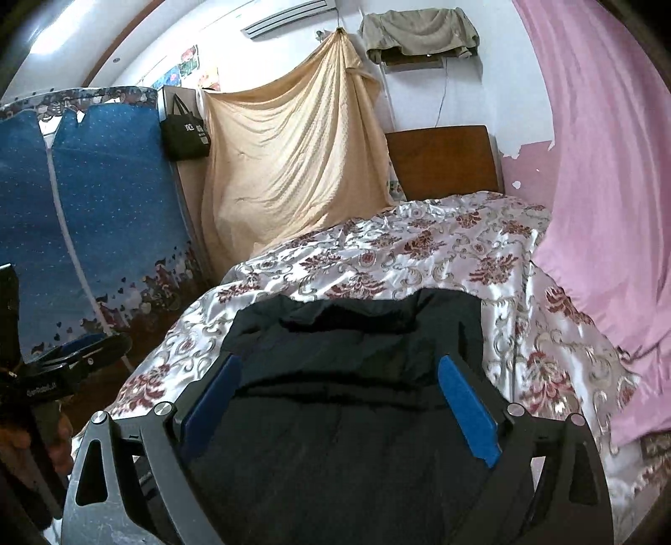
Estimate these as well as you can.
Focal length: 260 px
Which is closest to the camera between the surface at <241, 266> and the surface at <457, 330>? The surface at <457, 330>.
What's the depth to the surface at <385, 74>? Around 1.33 m.
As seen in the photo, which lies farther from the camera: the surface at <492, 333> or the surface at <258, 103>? The surface at <258, 103>.
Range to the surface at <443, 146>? Around 1.41 m.
